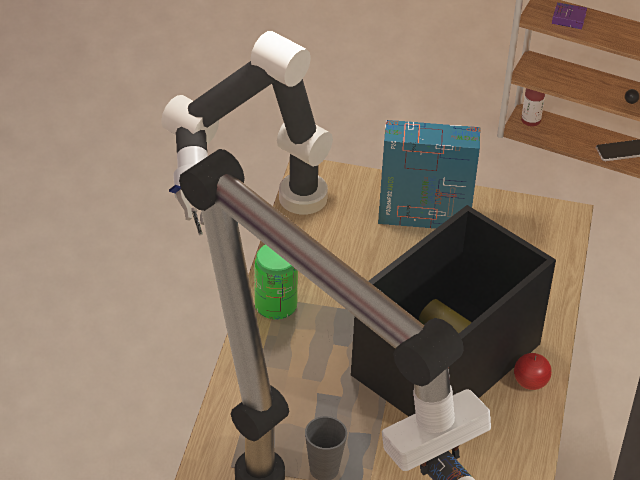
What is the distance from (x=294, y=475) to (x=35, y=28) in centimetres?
278.7

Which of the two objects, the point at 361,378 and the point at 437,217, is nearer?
the point at 361,378

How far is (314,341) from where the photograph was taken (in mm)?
2890

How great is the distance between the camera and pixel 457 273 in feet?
9.63

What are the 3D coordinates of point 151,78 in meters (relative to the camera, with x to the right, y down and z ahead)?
(-0.526, -0.504, 4.918)

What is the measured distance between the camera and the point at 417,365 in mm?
2080

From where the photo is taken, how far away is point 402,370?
2112 mm

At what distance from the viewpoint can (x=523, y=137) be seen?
15.561ft

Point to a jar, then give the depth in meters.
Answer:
(274, 285), 2.856 meters

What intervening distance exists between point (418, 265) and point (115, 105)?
2.23 meters

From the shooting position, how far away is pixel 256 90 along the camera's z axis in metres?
2.87

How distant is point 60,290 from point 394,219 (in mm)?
1434

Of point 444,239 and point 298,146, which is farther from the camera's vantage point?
point 298,146

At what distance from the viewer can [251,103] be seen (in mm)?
4844

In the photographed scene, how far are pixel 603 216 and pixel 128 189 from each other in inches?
53.87

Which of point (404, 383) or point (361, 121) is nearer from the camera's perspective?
point (404, 383)

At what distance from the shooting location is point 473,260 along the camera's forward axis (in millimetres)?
2894

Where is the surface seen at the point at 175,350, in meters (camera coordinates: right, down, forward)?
(-0.377, 0.288, 4.109)
